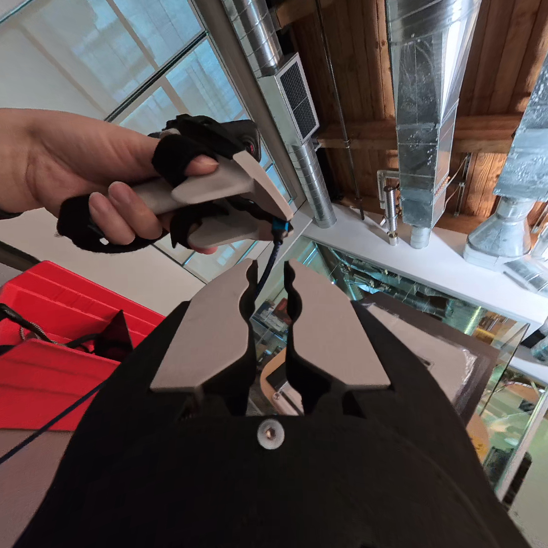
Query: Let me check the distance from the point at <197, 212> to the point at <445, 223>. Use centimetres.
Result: 356.9 cm
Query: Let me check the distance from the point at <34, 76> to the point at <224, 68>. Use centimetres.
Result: 170.7 cm
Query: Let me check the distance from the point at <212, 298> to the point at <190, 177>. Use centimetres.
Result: 9.3 cm
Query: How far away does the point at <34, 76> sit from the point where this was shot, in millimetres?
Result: 1769 mm
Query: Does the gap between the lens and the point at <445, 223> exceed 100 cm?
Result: yep
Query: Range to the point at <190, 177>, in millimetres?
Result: 148 mm
